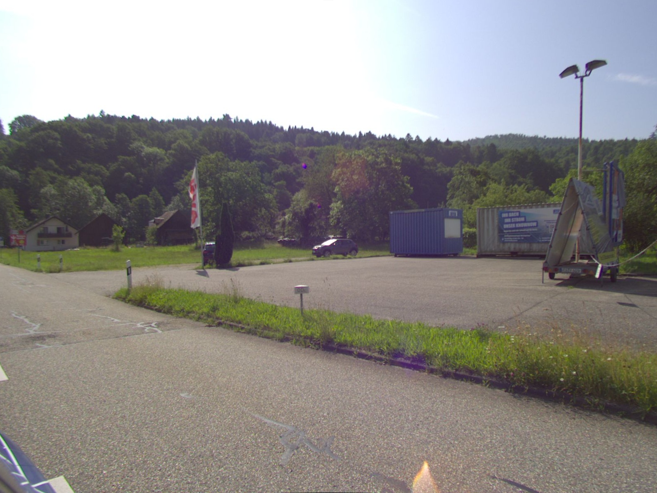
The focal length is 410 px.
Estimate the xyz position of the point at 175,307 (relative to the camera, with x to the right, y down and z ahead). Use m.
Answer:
(-3.86, 1.49, 10.41)

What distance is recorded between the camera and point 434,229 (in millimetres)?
25014

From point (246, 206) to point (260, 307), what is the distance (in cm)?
6774

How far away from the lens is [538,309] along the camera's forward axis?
8.20 metres

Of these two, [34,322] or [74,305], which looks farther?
[74,305]

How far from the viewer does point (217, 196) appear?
72608 millimetres

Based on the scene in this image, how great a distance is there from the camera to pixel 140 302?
11893 mm

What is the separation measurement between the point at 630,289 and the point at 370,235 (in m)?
40.7

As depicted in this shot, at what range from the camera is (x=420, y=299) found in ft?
32.2

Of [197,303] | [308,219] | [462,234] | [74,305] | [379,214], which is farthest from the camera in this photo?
[308,219]

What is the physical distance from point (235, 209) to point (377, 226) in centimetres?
2968

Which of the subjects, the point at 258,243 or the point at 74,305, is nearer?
the point at 74,305

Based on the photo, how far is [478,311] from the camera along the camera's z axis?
27.6 ft

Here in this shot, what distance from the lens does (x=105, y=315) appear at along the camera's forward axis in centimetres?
1030

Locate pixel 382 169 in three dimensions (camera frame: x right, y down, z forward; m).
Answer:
(6.66, -9.21, 50.28)

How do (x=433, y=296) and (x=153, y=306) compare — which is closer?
(x=433, y=296)

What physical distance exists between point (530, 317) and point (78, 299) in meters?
13.4

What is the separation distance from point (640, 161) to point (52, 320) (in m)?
38.1

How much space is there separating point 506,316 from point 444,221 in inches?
684

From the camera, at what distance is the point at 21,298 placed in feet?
44.6

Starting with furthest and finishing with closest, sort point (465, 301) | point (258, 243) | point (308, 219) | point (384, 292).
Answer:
point (258, 243)
point (308, 219)
point (384, 292)
point (465, 301)

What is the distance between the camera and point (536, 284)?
11654mm

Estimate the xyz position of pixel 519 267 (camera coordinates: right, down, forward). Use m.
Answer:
(8.06, 0.85, 17.22)
